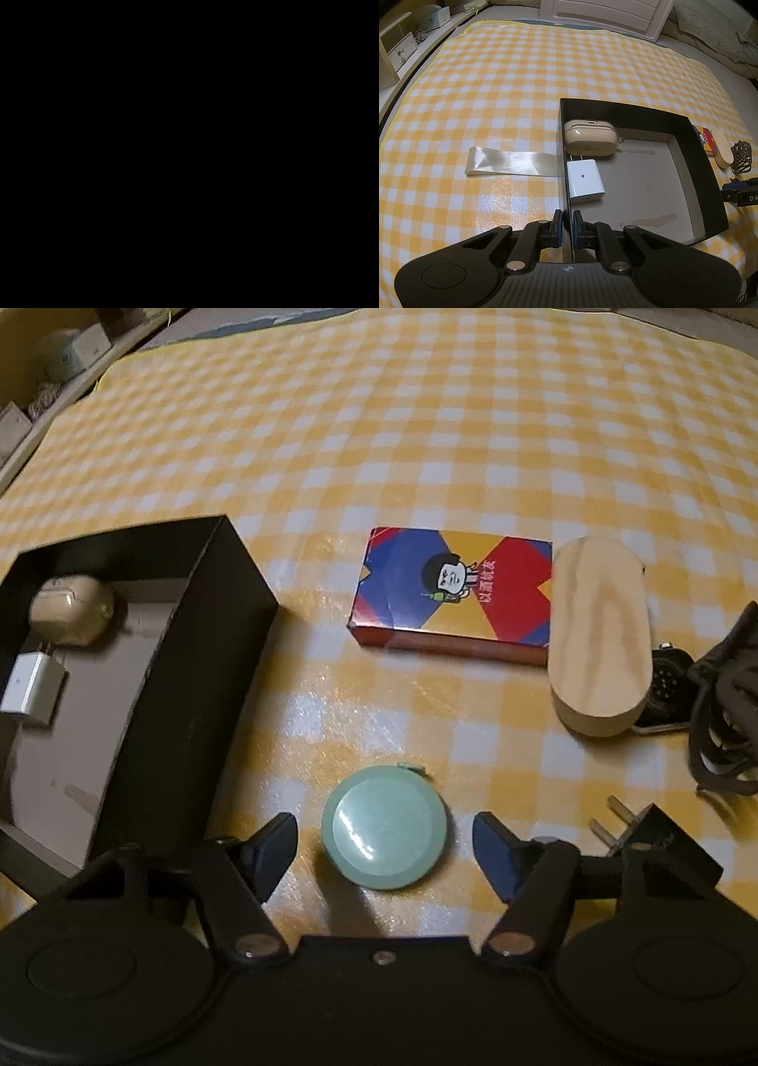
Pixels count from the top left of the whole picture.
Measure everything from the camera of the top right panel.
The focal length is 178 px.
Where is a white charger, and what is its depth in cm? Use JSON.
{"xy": [585, 182], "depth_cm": 19.1}
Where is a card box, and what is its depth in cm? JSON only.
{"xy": [707, 139], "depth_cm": 28.1}
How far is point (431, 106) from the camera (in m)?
0.225
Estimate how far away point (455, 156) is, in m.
0.204
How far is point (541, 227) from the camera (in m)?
0.101
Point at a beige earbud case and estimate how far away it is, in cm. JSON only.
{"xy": [590, 139], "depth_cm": 20.6}
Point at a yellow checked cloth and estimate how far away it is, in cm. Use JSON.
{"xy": [497, 77], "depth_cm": 27.9}
